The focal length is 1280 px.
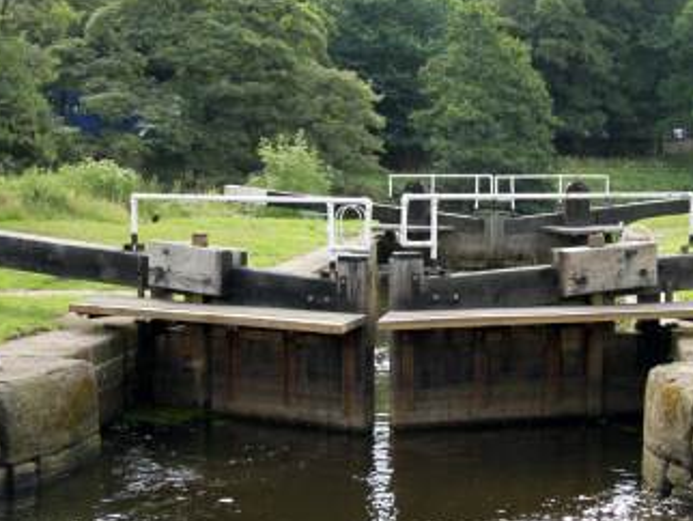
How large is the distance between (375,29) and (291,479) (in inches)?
1678

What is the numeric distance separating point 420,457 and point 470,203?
2158 centimetres

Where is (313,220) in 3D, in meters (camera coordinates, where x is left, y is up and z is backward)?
(0.62, 0.74, -24.23)

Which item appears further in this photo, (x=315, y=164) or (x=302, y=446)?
(x=315, y=164)

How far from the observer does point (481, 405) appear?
10640mm

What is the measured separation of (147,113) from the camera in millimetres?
34728

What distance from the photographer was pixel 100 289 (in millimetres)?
13377

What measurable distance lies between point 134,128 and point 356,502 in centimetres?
2938

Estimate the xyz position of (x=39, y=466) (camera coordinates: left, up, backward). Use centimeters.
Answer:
(205, -138, -873)

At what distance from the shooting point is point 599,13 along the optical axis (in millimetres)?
52607

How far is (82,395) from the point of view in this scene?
9.20 m

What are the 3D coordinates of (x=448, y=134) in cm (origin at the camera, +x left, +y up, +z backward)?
(-351, 432, -4407)

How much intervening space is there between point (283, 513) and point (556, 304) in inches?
136

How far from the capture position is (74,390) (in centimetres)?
907

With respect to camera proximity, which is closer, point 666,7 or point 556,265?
point 556,265

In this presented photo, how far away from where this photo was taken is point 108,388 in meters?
10.4

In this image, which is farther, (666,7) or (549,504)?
(666,7)

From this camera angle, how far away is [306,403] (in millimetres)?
10691

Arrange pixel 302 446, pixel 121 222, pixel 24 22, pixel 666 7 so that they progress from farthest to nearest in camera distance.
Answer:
pixel 666 7 → pixel 24 22 → pixel 121 222 → pixel 302 446

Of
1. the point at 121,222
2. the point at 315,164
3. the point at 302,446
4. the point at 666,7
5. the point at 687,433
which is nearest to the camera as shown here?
the point at 687,433

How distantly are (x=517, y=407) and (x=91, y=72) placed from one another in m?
27.7

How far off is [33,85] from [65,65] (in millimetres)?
7165

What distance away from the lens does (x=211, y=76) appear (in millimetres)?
35957
